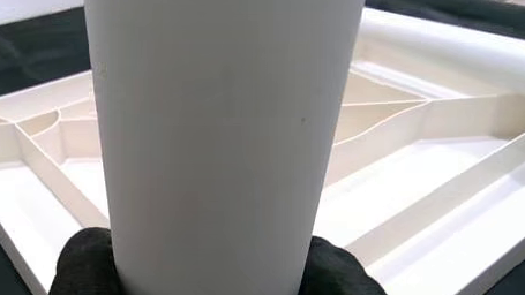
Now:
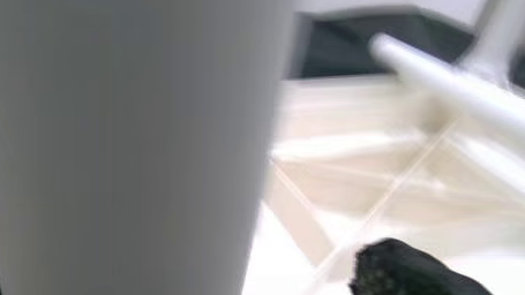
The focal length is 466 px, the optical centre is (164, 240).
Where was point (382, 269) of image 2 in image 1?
on the gripper
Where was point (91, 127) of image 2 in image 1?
out of view
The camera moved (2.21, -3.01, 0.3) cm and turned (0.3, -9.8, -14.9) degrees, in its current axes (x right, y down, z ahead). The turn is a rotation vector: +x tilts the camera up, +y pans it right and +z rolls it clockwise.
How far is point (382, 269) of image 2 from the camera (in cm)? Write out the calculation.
Match in image 1: it moves with the camera, so can't triangulate
Estimated depth: about 8.4 cm
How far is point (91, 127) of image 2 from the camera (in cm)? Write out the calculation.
Match in image 1: out of view, so can't triangulate
Estimated depth: about 4.8 cm
